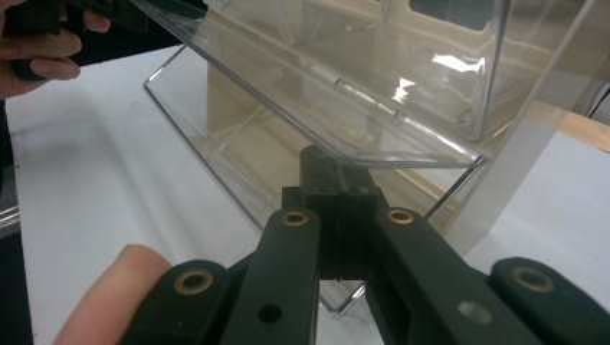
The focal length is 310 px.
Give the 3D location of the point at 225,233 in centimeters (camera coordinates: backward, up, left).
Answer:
(-25.2, -4.8, 6.3)

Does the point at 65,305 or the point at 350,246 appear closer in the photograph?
the point at 350,246

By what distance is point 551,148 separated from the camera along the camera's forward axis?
329 mm

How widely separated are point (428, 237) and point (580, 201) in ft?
0.992

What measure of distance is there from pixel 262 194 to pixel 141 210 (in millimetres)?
105

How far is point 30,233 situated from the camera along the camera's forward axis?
25.3 cm

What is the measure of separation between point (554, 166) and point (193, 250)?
1.146 ft

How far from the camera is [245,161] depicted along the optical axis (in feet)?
1.029

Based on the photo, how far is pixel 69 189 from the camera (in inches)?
11.36

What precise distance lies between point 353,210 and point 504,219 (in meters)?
0.239

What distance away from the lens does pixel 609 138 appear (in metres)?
0.372

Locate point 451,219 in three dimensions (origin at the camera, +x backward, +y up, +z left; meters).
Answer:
(-0.144, -0.021, -0.068)

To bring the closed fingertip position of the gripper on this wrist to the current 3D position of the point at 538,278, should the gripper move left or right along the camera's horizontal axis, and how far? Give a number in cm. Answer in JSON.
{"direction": "right", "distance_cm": 3.5}

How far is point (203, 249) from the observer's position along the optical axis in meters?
0.241

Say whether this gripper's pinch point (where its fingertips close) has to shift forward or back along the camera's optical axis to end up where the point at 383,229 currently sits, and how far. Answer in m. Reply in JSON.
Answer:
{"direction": "back", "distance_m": 0.042}

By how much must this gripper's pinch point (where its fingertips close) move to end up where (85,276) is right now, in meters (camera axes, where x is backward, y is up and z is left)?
(-0.112, -0.067, 0.167)

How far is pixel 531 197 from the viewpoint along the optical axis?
0.279 metres

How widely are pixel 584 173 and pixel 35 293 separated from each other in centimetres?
47.7

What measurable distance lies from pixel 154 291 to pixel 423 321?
0.157 feet

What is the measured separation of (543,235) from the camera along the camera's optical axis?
25.0 cm

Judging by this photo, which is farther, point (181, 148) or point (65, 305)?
point (181, 148)

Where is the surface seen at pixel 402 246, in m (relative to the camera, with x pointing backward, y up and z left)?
(-0.064, -0.015, -0.020)

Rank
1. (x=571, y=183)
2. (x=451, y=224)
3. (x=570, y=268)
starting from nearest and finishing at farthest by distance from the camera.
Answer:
(x=451, y=224)
(x=570, y=268)
(x=571, y=183)

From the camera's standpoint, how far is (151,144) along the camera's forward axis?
0.336m

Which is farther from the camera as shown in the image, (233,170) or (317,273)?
(233,170)

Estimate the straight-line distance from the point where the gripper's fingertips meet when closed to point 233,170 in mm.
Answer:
208

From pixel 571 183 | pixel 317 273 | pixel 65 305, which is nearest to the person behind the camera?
pixel 317 273
